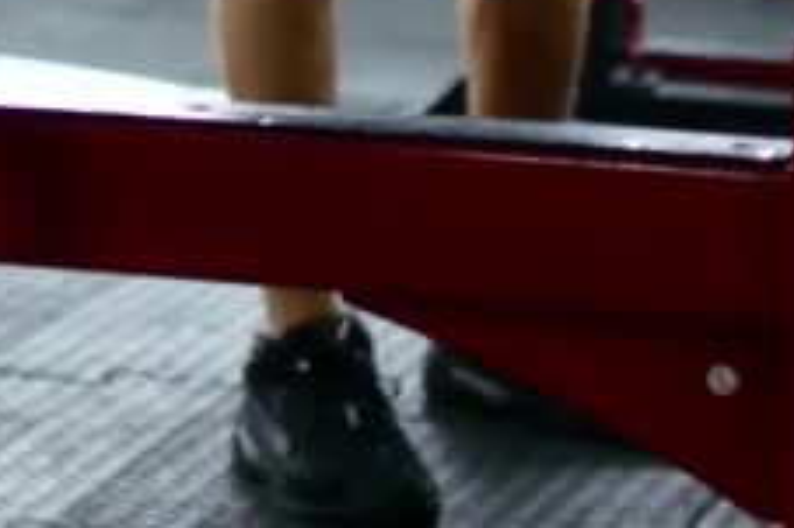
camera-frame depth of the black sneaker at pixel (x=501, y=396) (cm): 409
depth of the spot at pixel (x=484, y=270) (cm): 314
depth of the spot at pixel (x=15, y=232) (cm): 321
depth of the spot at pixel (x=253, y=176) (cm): 316
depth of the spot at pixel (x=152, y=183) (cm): 318
